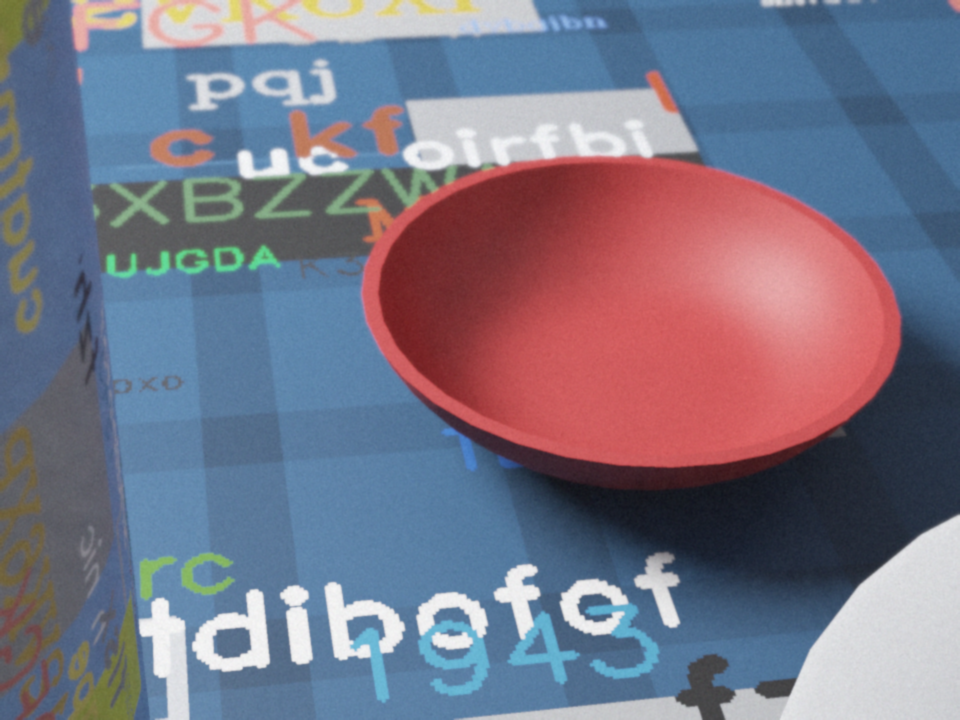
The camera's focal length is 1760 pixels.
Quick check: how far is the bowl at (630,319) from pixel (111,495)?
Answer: ~7.7 in.
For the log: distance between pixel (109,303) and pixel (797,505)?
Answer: ~5.8 in.
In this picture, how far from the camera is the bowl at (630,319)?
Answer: ~14.3 in.
